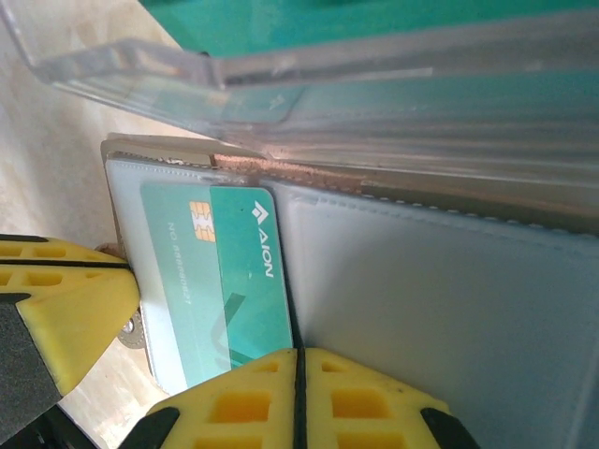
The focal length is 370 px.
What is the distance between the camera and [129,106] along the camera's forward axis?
11.2 cm

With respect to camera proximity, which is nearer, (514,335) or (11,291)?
(514,335)

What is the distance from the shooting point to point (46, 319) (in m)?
0.10

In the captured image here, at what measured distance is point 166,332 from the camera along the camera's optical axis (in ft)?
0.44

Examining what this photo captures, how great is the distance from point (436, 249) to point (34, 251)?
0.449ft

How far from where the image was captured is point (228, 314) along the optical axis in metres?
0.10

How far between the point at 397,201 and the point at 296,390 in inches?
1.60

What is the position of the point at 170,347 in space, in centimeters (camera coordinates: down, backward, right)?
(4.4, -13.4, -4.7)

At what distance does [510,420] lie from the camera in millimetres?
65

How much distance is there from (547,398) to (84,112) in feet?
0.51

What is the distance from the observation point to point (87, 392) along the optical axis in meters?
0.25

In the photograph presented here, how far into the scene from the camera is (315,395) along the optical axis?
6.8cm

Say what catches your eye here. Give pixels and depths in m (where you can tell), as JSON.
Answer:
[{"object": "bluish-grey pocket panel", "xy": [440, 319], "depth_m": 0.067}, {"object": "clear plastic sleeve", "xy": [374, 65]}]

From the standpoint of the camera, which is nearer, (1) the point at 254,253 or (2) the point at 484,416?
(2) the point at 484,416

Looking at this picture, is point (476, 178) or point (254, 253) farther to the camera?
point (254, 253)

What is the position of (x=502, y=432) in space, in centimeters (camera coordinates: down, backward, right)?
(3.7, -6.6, 3.7)

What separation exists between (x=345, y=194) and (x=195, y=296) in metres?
0.06

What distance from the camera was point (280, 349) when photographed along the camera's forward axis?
95 mm
